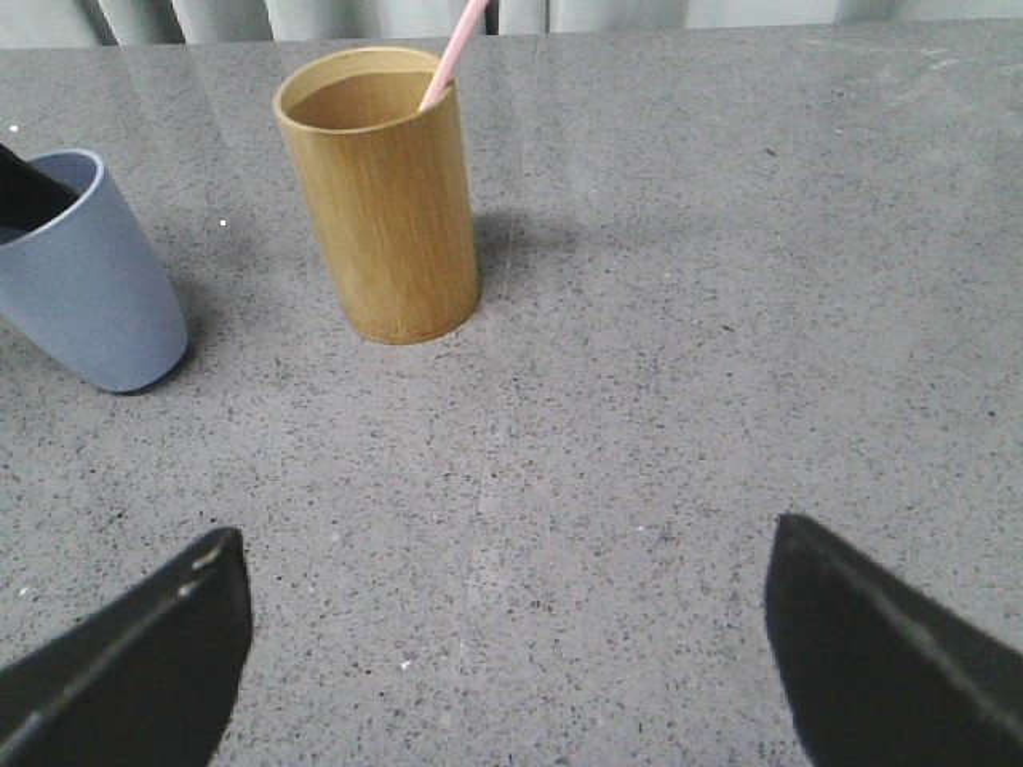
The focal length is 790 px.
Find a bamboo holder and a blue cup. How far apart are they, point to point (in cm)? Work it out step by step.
Bamboo holder: pixel (378, 163), depth ≈ 34.1 cm
Blue cup: pixel (87, 288), depth ≈ 35.2 cm
Offset across the image ≈ 14.1 cm
Depth offset = 35.2 - 34.1 = 1.1 cm
Distance = √(offset across the image² + depth offset²) = √(14.1² + 1.1²) = 14.1 cm
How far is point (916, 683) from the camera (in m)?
0.078
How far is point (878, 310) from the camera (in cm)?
42.0
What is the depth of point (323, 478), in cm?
36.9
